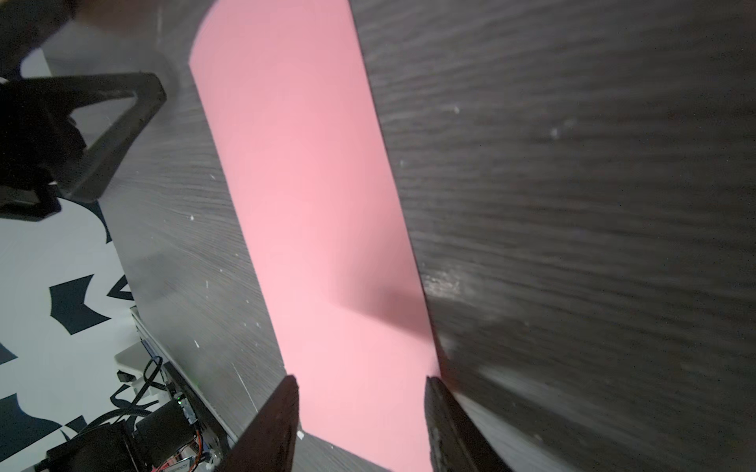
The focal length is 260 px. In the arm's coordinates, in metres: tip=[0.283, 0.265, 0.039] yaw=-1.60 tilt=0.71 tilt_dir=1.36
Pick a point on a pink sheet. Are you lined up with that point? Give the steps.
Pink sheet: pixel (277, 58)
Going straight down, the gripper lands at: (394, 351)
Gap right in the picture ≈ -0.055 m
Gap up in the picture ≈ 0.106 m
Picture right, in the arm's axes = (cos(yaw), sin(yaw)) = (cos(-1.60), sin(-1.60)) = (-0.029, -1.000)
Picture up, in the arm's axes = (-sin(yaw), cos(yaw)) = (1.000, -0.029)
Move = gap right × picture right + gap up × picture up = -0.055 × (-0.029, -1.000) + 0.106 × (1.000, -0.029) = (0.108, 0.052) m
New position = tip + move = (0.283, 0.265) + (0.108, 0.052) = (0.391, 0.317) m
Distance to move = √(0.108² + 0.052²) = 0.120 m
Lined up (within 0.02 m)? 0.120 ≥ 0.02, so no
